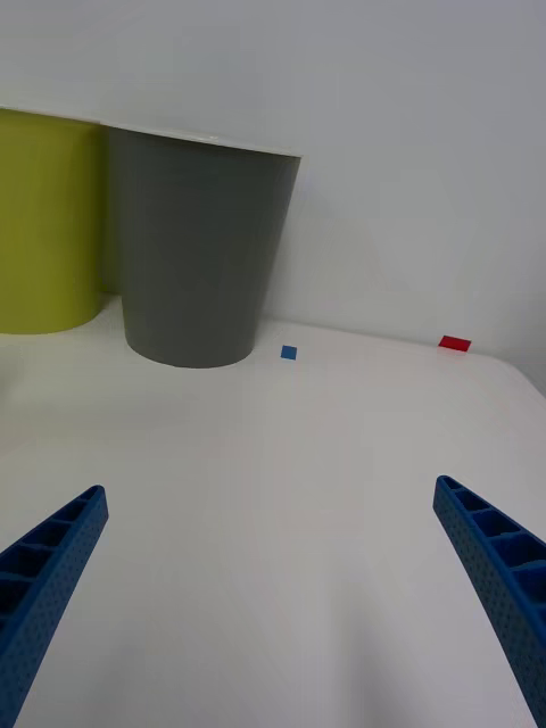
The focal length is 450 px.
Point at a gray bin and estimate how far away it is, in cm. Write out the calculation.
Location: (198, 248)
Endpoints: (118, 242), (271, 266)
Size in the image = √((271 − 118)² + (266 − 242)²) = 155 px
Physical size ≈ 16.1 cm
Depth = focal length × physical size / size in the image = 450 × 16.1 / 155 = 46.7 cm
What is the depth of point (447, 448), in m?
0.41
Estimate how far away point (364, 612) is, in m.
0.25
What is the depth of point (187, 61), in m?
0.53
